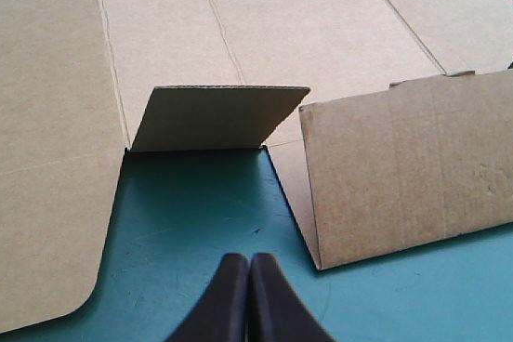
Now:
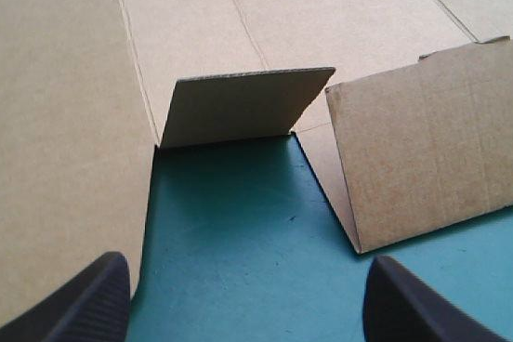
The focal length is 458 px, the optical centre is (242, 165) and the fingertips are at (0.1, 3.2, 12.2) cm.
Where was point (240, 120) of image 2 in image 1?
[213, 130]
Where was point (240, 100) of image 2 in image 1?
[215, 112]
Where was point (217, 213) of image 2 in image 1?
[182, 220]
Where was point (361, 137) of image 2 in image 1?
[330, 156]
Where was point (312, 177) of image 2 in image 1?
[280, 191]
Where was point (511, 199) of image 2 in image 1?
[466, 227]
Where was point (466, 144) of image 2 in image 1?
[428, 171]
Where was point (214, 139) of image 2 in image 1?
[185, 147]
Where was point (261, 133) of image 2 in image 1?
[233, 145]
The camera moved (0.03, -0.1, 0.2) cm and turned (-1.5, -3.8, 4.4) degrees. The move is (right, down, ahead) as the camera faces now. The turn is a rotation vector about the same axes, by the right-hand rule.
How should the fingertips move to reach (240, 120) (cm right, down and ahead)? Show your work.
Match in image 1: (213, 130)
Lens distortion: small
Corrected for the turn = (213, 130) rotated by (1.5, 3.8, -4.4) degrees = (240, 119)
Disparity in y = 119 - 120 = -1 px, too small to triangulate
Depth ≈ 29.1 cm
Right of the camera = (x - centre x) * depth / focal length = (240 - 242) * 29.1 / 458 = -0.1 cm
Down from the camera = (y - centre y) * depth / focal length = (120 - 165) * 29.1 / 458 = -2.9 cm
From the fingertips = (right, down, depth) - fingertips = (-0.1, -2.9, 29.1) - (0.1, 3.2, 12.2) = (-0.2, -6.1, 16.9) cm
If I closed now, would that point be between the fingertips? no
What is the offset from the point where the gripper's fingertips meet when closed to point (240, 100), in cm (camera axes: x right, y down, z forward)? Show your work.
Match in image 1: (215, 112)
Lens distortion: small
Corrected for the turn = (215, 112) rotated by (1.5, 3.8, -4.4) degrees = (241, 101)
Disparity in x = 241 - 240 = 1 px, too small to triangulate
Depth ≈ 26.1 cm
Right of the camera = (x - centre x) * depth / focal length = (240 - 242) * 26.1 / 458 = -0.1 cm
Down from the camera = (y - centre y) * depth / focal length = (100 - 165) * 26.1 / 458 = -3.7 cm
From the fingertips = (right, down, depth) - fingertips = (-0.1, -3.7, 26.1) - (0.1, 3.2, 12.2) = (-0.2, -6.9, 13.9) cm
If I closed now, would that point be between the fingertips? no
